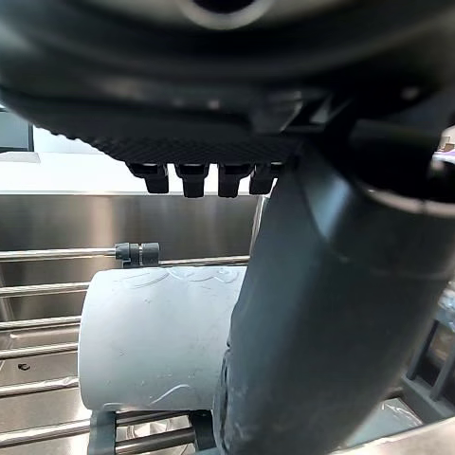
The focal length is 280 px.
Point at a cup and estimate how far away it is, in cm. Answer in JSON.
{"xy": [154, 341], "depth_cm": 12.9}
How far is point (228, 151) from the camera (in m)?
0.062
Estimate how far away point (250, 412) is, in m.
0.076
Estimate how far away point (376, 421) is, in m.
0.163
